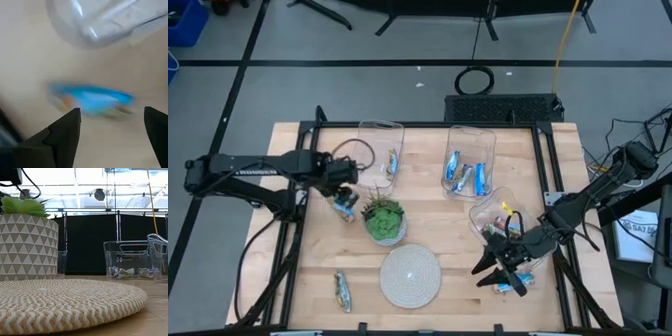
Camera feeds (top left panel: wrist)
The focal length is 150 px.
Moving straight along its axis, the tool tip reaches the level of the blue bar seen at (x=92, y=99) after 4.3 in.
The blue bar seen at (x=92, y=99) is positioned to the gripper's left.
